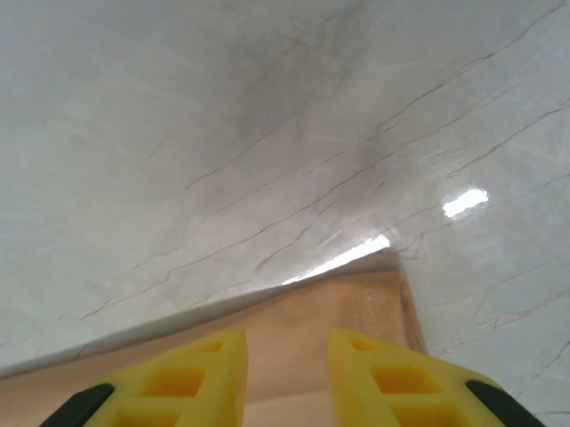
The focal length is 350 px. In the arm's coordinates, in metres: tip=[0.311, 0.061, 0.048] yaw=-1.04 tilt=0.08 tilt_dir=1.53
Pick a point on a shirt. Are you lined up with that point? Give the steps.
Shirt: pixel (373, 307)
Spot straight below the gripper: (293, 265)
Offset right in the image ≈ 0.031 m
Offset up in the image ≈ -0.015 m
Image right, in the arm's axes = (cos(yaw), sin(yaw)) = (cos(-1.04), sin(-1.04)) = (0.506, -0.862)
Image up, in the arm's axes = (-sin(yaw), cos(yaw)) = (0.862, 0.506)
Move = offset right * image right + offset up * image up = 0.031 * (0.506, -0.862) + (-0.015) * (0.862, 0.506) = (0.003, -0.034) m
Goal = tip + move = (0.311, 0.061) + (0.003, -0.034) = (0.314, 0.027) m
Length of the move = sqrt(0.003^2 + (-0.034)^2) = 0.034 m
Lined up (within 0.02 m)? 0.034 >= 0.02, so no
